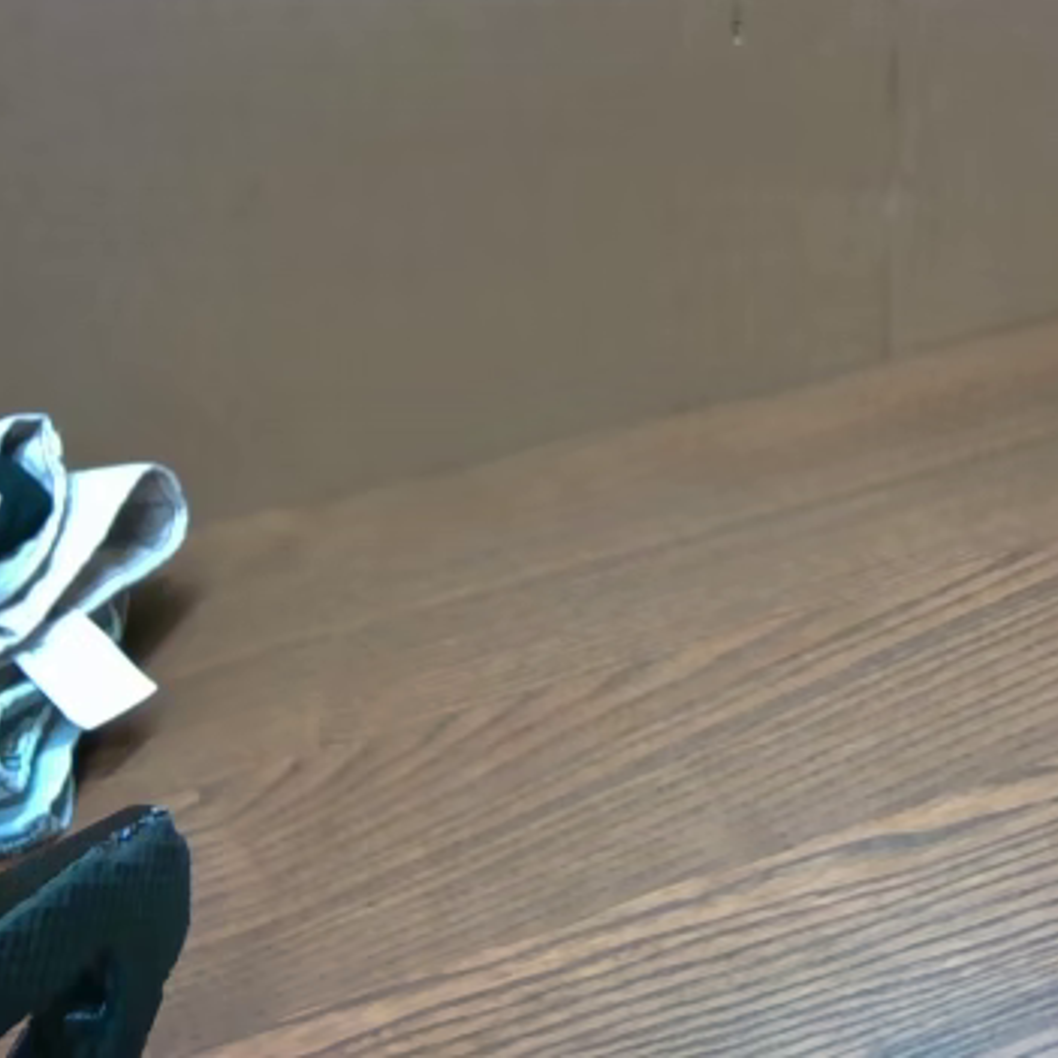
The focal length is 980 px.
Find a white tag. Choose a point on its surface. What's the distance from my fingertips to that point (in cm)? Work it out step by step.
Where the fingertips would meet: pixel (650, 865), depth: about 9.5 cm
White tag: pixel (76, 667), depth: about 39.5 cm
Ahead = object depth - fingertip depth = 39.5 - 9.5 = 30.0 cm
Right of the fingertips: about -23.6 cm
Down from the fingertips: about 2.7 cm
Distance = sqrt(ahead^2 + right^2 + down^2) = sqrt(30.0^2 + (-23.6)^2 + 2.7^2) = 38.3 cm
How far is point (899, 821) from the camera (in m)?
0.323
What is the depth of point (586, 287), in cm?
59.3
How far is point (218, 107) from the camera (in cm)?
48.9
